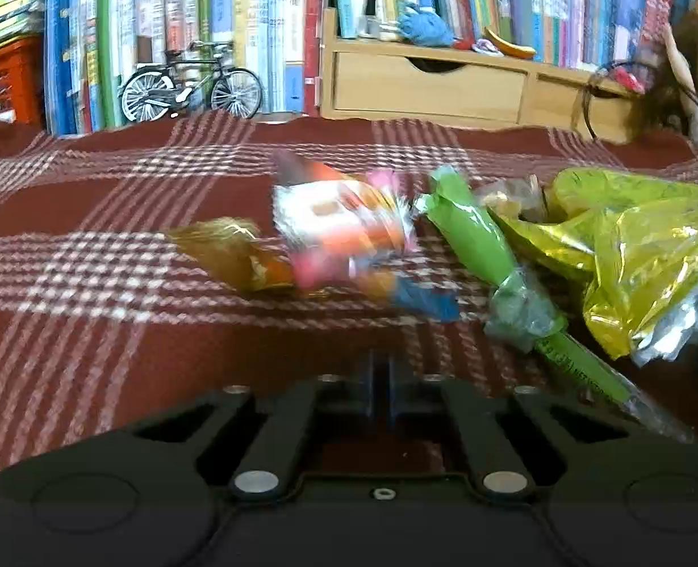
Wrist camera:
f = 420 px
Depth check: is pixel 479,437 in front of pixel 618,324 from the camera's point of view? yes
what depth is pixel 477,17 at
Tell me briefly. 45.2 centimetres or so.
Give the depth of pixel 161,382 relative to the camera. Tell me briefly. Maybe 15.7 centimetres.
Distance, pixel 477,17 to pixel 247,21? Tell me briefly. 29.1 centimetres or so.
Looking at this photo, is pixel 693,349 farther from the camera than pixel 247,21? no
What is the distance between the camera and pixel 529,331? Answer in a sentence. The depth is 16.6 centimetres.
